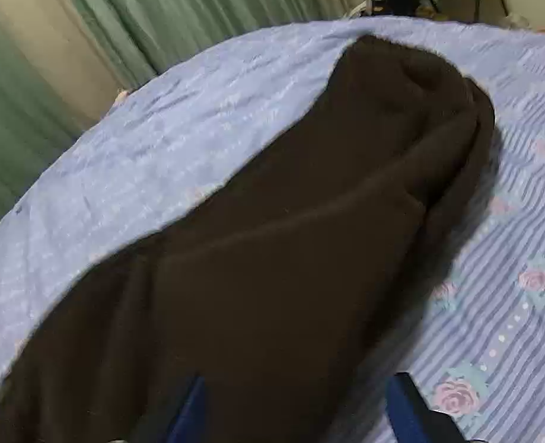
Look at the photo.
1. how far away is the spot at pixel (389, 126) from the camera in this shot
27.2 centimeters.
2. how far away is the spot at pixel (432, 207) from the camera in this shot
20.1 centimeters.
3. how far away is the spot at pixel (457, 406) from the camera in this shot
13.5 centimeters.
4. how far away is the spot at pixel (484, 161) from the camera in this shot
22.2 centimeters.
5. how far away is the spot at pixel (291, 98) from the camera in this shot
45.3 centimeters.
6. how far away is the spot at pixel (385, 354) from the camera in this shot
17.1 centimeters.
